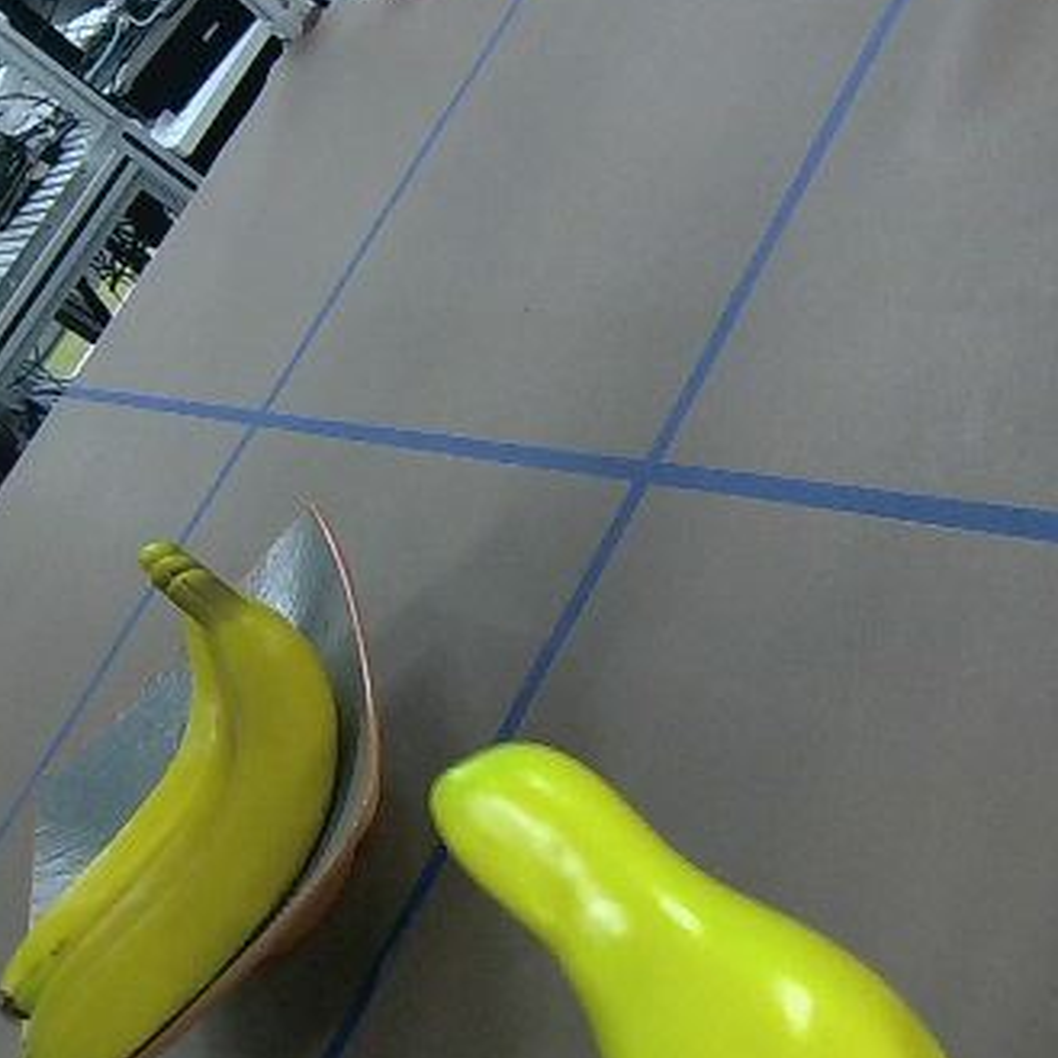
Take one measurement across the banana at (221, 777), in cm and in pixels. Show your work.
True size: about 16.8 cm
Edge pixels: (136, 1050), (274, 611)
Apparent size = sqrt((274 - 136)^2 + (1050 - 611)^2) = 460 px
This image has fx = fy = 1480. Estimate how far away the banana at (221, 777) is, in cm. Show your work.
Depth = focal length * true size / apparent size = 1480 * 16.8 / 460 = 54.1 cm
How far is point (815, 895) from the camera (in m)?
0.446
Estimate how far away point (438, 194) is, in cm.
92.3
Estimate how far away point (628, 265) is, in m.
0.719
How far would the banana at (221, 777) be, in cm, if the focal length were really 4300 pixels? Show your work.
Depth = focal length * true size / apparent size = 4300 * 16.8 / 460 = 157.0 cm
